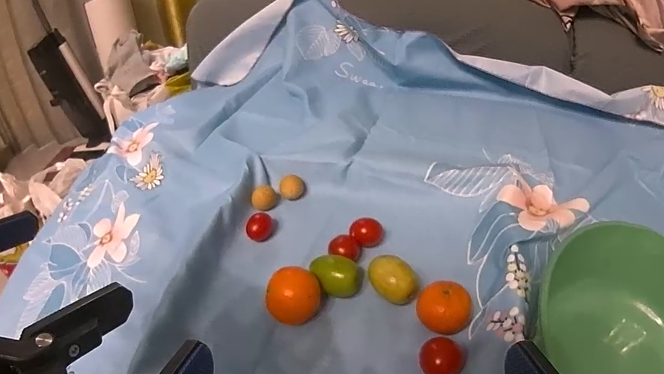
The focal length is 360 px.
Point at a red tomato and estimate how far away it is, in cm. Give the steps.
Position in the image: (441, 358)
Endpoints: (418, 358), (465, 358)
Span in the image = 465 − 418 = 47 px
Actual span ≈ 3.3 cm
Depth = focal length × actual span ÷ span in the image = 360 × 3.3 ÷ 47 = 25.3 cm
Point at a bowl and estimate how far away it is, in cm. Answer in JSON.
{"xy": [645, 323], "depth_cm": 24.7}
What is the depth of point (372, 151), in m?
0.404
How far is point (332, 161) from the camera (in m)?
0.379
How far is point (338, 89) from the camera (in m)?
0.551
